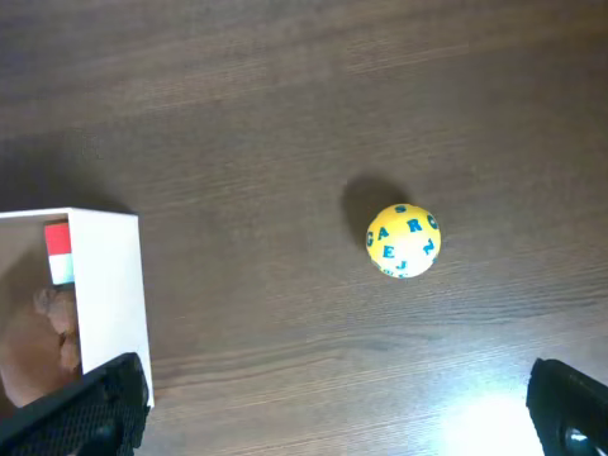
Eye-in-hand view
In a left-right flipped copy of this picture, which side would the ball at 404,229 be on relative to the brown plush toy at 38,343, right or left?
Left
Seen from the camera, does reaching the brown plush toy at 38,343 from its left put the hand between the ball at 404,229 and the brown plush toy at 38,343?
No
